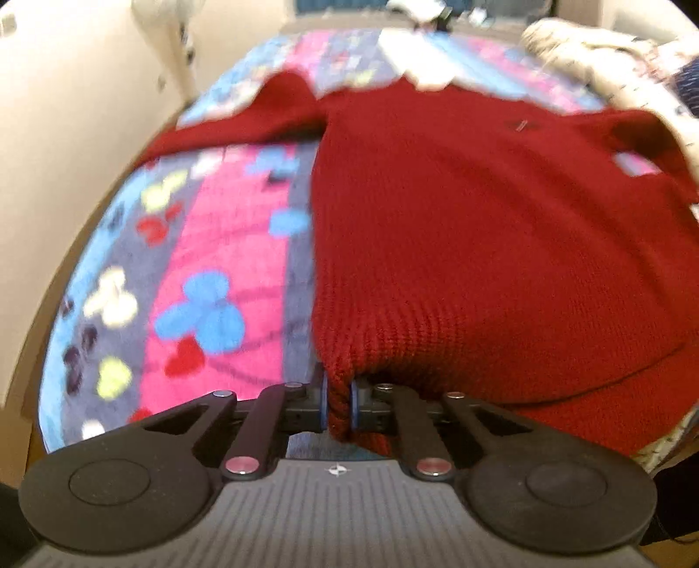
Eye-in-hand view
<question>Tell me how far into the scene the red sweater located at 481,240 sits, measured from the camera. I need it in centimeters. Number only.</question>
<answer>24.7</answer>
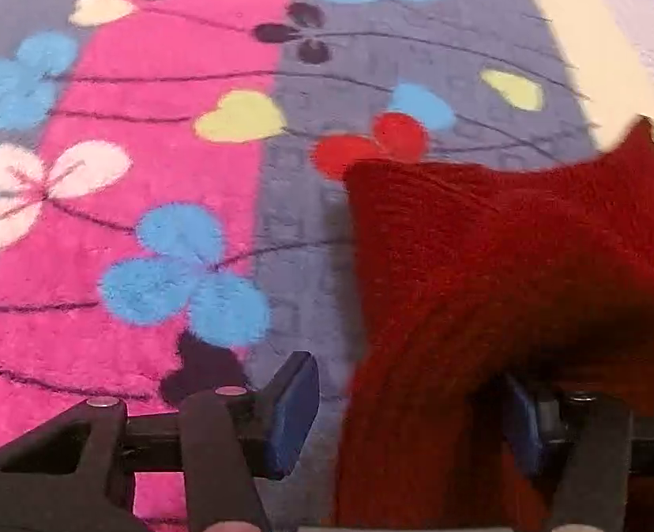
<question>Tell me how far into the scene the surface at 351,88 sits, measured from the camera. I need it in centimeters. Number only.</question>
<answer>32.1</answer>
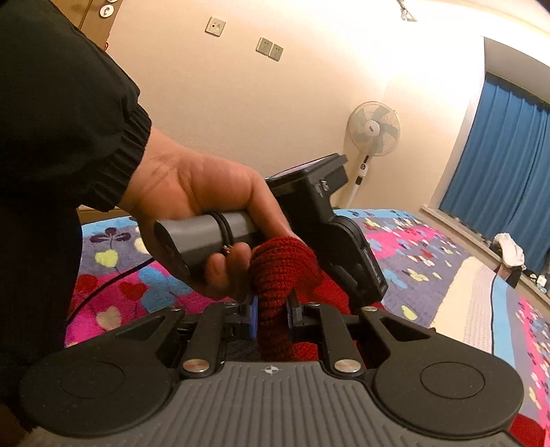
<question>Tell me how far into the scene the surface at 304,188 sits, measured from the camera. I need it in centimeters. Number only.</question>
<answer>21.7</answer>
